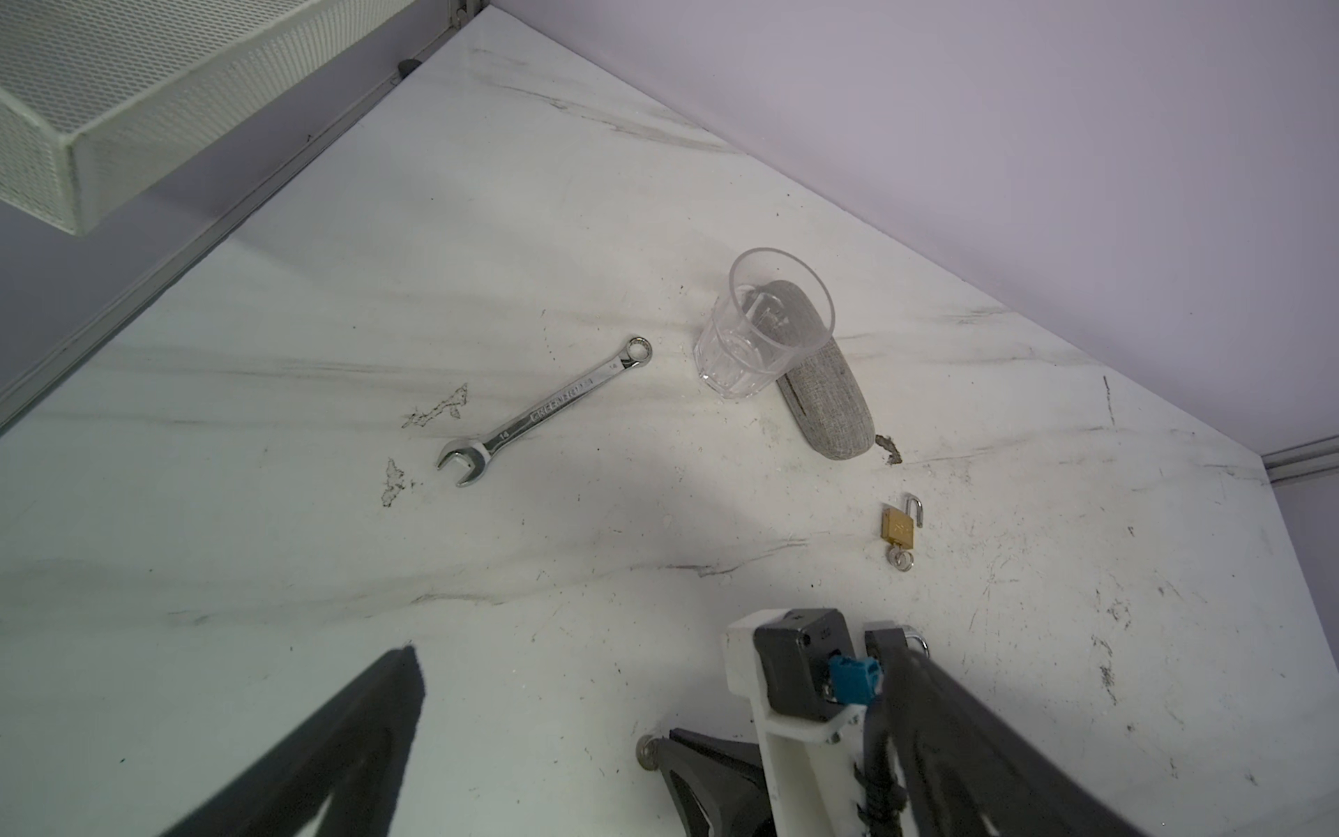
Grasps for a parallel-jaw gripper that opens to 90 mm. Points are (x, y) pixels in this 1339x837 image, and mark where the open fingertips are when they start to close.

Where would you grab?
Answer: [[721, 278], [785, 382]]

